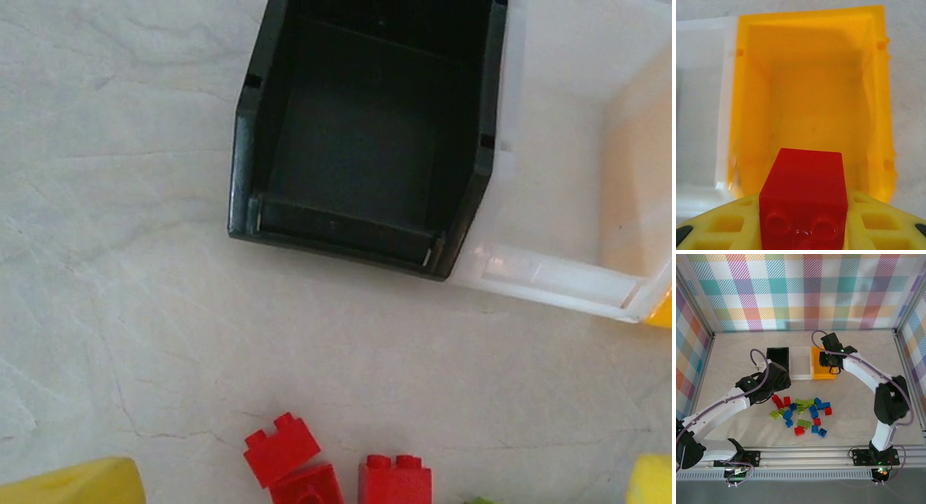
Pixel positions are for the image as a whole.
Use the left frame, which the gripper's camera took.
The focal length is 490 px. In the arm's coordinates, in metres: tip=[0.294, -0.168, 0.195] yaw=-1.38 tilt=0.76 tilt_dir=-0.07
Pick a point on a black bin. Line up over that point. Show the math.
Black bin: pixel (363, 137)
Going straight down, the gripper lands at: (308, 457)
Offset right in the image ~ 0.030 m
Offset up in the image ~ 0.192 m
Image right, in the arm's axes = (cos(yaw), sin(yaw)) = (cos(-1.38), sin(-1.38)) = (0.190, -0.982)
Image up, in the arm's axes = (-sin(yaw), cos(yaw)) = (0.982, 0.190)
Move = offset right * image right + offset up * image up = 0.030 * (0.190, -0.982) + 0.192 * (0.982, 0.190) = (0.194, 0.007) m
Goal = tip + move = (0.294, -0.168) + (0.194, 0.007) = (0.488, -0.161) m
Distance to move = sqrt(0.194**2 + 0.007**2) = 0.194 m
Lined up to begin with (within 0.02 m)? 0.194 >= 0.02, so no
